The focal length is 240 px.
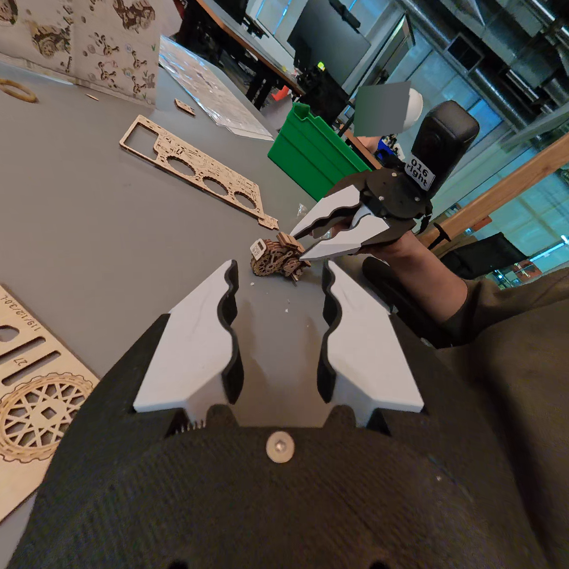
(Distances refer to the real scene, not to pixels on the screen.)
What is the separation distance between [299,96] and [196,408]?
3.708 metres

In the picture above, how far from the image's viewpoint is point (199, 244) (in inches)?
8.70

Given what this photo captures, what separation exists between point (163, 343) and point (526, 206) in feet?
21.492

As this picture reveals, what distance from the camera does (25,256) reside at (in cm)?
13.2

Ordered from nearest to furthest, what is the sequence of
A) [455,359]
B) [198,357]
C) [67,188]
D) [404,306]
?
1. [198,357]
2. [67,188]
3. [455,359]
4. [404,306]

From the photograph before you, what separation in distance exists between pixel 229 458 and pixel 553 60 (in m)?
5.695

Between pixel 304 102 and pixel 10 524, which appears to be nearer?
pixel 10 524

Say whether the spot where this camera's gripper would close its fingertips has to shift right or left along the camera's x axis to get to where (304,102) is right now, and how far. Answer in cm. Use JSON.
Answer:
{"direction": "right", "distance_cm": 25.0}

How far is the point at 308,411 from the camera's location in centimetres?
19.0

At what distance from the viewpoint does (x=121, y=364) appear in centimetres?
7.2

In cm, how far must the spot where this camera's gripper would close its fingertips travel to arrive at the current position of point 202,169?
21.7

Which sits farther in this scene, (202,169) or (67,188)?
(202,169)

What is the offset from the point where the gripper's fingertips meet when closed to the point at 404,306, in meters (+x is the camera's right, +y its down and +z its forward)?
(0.212, 0.053, 0.270)

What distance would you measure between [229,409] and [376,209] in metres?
0.269

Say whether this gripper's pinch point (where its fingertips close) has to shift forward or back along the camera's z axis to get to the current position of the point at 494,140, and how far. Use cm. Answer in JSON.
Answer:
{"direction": "forward", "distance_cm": 474.5}

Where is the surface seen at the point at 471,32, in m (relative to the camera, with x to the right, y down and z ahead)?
(3.183, -4.280, 4.054)

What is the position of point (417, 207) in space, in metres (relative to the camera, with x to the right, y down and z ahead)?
(0.147, -0.085, 0.263)

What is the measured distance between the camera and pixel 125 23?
0.250 m

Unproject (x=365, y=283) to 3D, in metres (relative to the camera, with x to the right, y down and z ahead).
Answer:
(0.143, -0.001, 0.421)

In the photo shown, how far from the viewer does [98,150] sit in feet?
0.691

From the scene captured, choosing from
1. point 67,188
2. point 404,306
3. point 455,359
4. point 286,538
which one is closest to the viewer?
point 286,538

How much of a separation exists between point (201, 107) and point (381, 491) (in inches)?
21.27

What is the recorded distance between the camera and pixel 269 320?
0.221 metres

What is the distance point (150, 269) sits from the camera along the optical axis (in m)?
0.175

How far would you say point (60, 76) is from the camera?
22.6cm

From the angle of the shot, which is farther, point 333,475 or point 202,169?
point 202,169
